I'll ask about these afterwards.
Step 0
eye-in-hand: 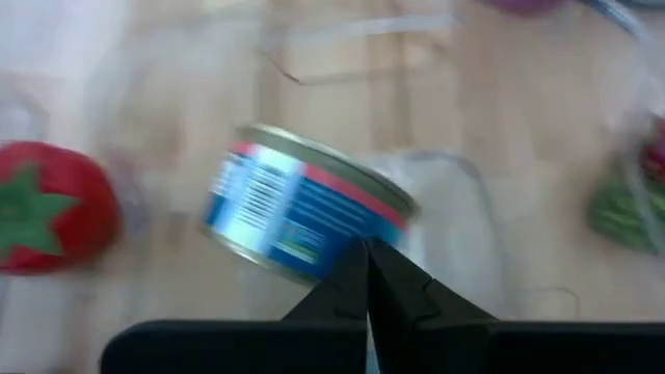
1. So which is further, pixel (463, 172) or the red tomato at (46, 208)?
pixel (463, 172)
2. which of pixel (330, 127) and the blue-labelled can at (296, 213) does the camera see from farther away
pixel (330, 127)
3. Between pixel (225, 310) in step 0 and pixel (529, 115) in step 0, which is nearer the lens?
pixel (225, 310) in step 0
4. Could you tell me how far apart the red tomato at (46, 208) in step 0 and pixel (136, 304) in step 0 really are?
about 0.068 m
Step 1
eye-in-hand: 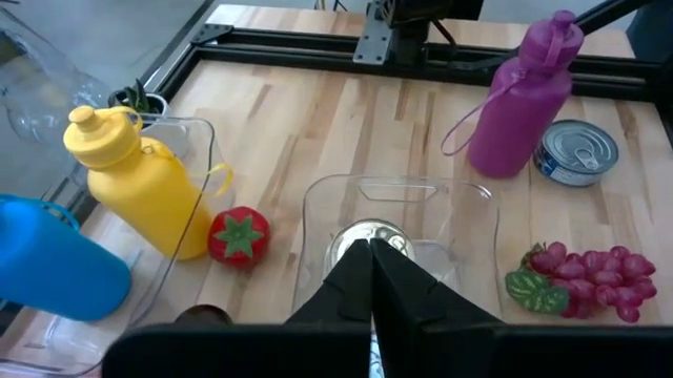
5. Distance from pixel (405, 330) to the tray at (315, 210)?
about 0.357 m
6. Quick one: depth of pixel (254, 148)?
about 0.483 m
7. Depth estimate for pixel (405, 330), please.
about 0.067 m
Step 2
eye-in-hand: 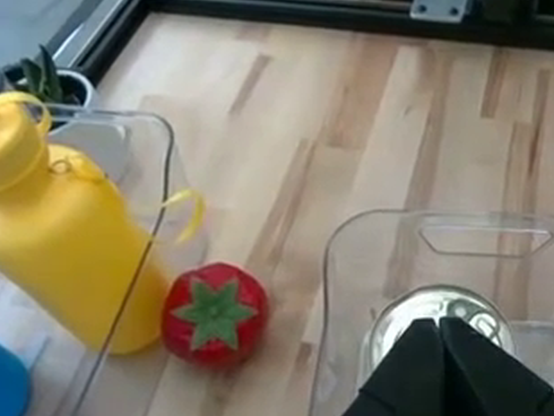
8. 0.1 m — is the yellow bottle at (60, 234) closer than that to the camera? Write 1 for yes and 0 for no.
0
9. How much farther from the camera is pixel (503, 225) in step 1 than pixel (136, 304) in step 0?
0.212 m
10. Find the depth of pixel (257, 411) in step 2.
about 0.369 m
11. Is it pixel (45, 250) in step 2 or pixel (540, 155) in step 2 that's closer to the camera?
pixel (45, 250) in step 2
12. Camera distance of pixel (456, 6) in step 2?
about 0.539 m
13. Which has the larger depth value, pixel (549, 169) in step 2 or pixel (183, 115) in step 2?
pixel (183, 115) in step 2
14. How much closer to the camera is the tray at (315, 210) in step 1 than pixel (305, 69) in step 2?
0.137 m
